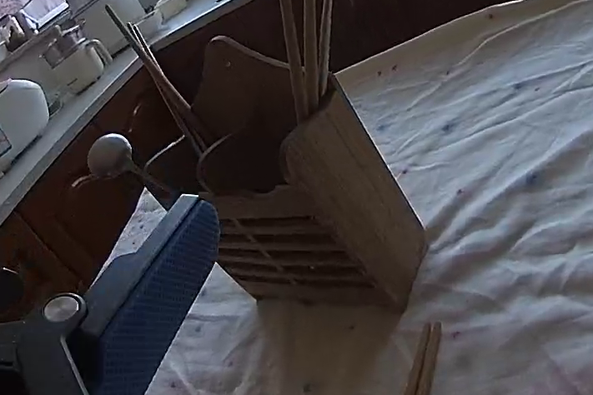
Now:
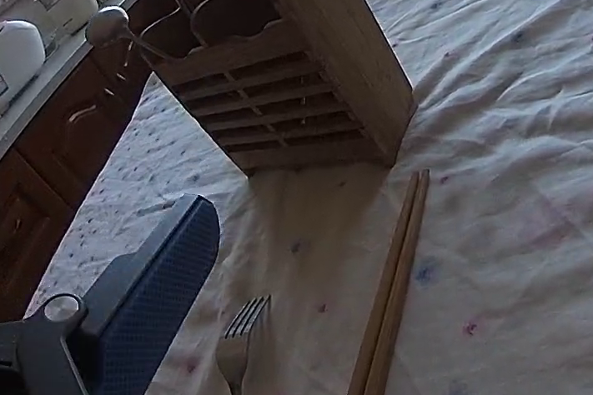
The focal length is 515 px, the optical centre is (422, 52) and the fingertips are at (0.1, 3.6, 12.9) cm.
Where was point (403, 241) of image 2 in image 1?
out of view
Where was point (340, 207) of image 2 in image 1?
[351, 351]
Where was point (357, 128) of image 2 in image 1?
[368, 281]
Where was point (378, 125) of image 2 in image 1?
[389, 277]
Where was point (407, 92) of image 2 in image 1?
[418, 233]
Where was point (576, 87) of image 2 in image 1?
[591, 242]
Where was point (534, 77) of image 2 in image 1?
[548, 228]
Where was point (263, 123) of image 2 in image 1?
[272, 264]
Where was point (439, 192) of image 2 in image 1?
[450, 348]
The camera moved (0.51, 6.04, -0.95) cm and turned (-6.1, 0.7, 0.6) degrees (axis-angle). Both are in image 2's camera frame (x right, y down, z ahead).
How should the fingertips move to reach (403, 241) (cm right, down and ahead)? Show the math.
Match in image 1: out of view, so can't triangulate
Estimated depth ~ 26.0 cm
Right of the camera ~ -1.0 cm
Down from the camera ~ 10.0 cm
From the fingertips = (right, down, depth) - fingertips = (-1.0, 10.0, 26.0) - (0.1, 3.6, 12.9) = (-1.1, 6.4, 13.1) cm
Between the fingers? no
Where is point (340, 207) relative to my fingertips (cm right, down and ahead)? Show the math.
Match in image 1: (351, 351)
Lens distortion: too large to triangulate
Estimated depth ~ 30.7 cm
Right of the camera ~ -5.1 cm
Down from the camera ~ 9.6 cm
From the fingertips = (right, down, depth) - fingertips = (-5.1, 9.6, 30.7) - (0.1, 3.6, 12.9) = (-5.2, 6.0, 17.8) cm
Between the fingers? no
